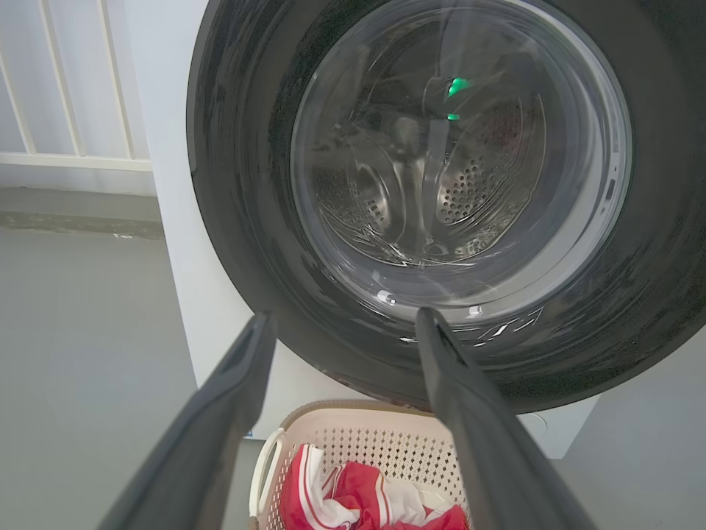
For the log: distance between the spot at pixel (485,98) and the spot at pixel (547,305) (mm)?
225 mm
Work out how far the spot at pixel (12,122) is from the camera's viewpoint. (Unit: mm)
1094 mm
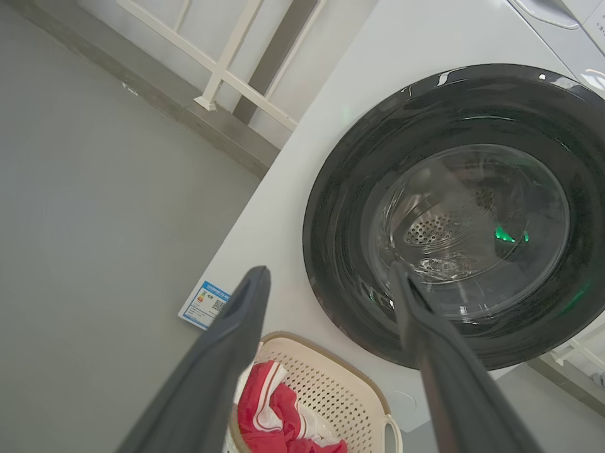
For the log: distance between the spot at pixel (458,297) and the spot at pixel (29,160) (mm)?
889 mm
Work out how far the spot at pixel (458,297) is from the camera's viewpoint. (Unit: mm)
514 mm
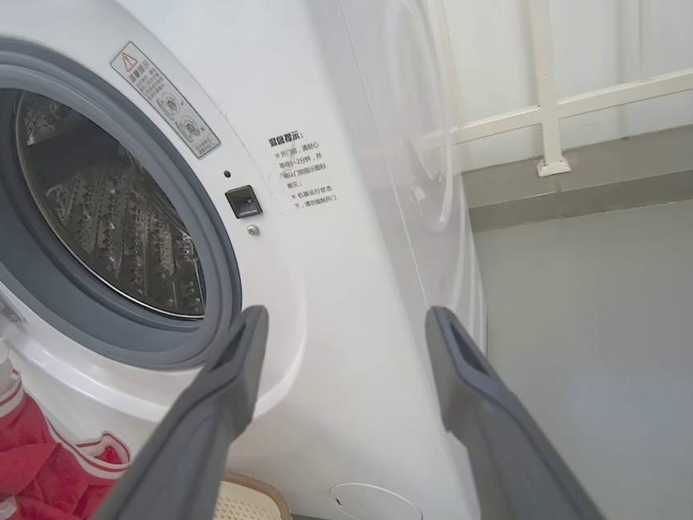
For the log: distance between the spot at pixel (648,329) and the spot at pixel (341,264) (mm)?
592 mm
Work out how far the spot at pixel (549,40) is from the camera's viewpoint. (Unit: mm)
818 mm
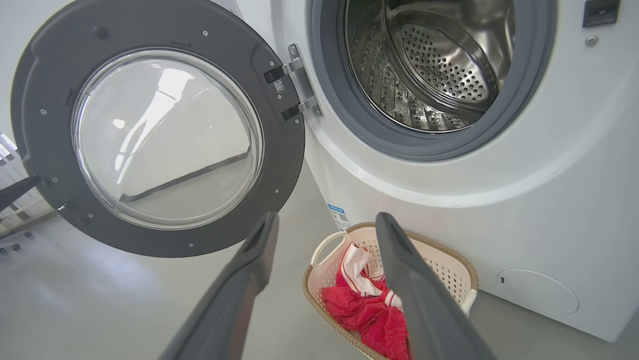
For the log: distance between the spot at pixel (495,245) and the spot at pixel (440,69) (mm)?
415 mm
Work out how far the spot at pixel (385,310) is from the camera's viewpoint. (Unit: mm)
431 mm
